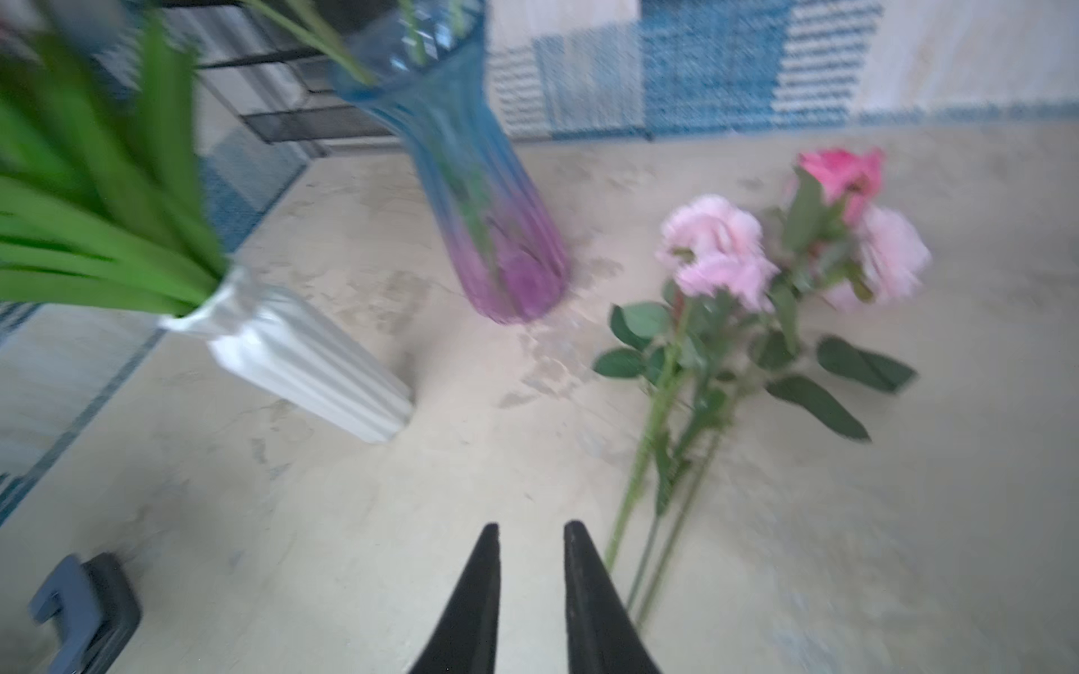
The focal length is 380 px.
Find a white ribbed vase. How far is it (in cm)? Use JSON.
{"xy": [271, 338], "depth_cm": 23.8}
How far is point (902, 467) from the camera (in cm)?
23.8
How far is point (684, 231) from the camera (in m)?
0.315
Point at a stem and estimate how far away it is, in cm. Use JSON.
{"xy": [669, 382], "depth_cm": 30.3}
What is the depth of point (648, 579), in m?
0.245
